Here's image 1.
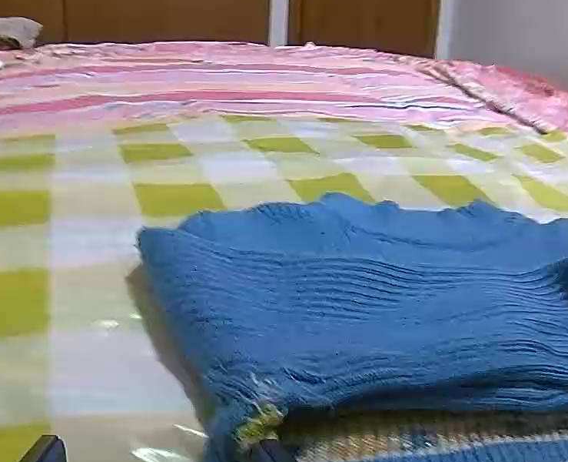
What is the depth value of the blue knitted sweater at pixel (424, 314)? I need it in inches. 9.9 in
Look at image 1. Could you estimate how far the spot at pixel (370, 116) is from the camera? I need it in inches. 26.7 in
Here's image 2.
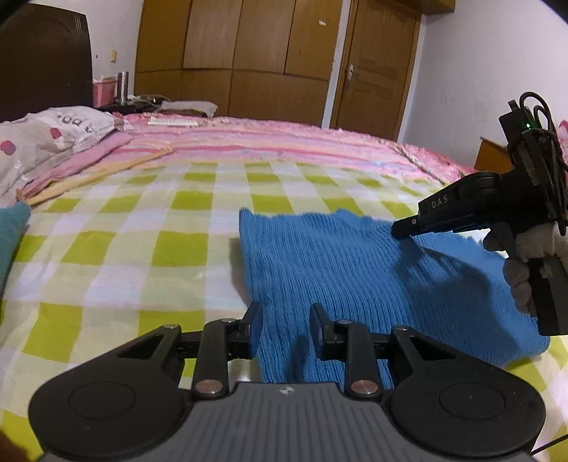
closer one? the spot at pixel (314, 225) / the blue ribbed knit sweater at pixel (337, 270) the blue ribbed knit sweater at pixel (337, 270)
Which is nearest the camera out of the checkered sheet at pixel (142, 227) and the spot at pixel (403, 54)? the checkered sheet at pixel (142, 227)
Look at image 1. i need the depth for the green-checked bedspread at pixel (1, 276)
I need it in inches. 10.2 in
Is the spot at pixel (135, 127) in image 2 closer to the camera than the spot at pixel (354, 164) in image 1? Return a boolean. false
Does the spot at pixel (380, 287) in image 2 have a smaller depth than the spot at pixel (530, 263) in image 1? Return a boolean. true
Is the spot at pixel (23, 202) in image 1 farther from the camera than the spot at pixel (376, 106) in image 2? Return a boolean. false
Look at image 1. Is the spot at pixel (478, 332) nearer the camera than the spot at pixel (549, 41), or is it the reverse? the spot at pixel (478, 332)
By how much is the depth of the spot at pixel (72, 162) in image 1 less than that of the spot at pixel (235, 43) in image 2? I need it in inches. 46.3 in
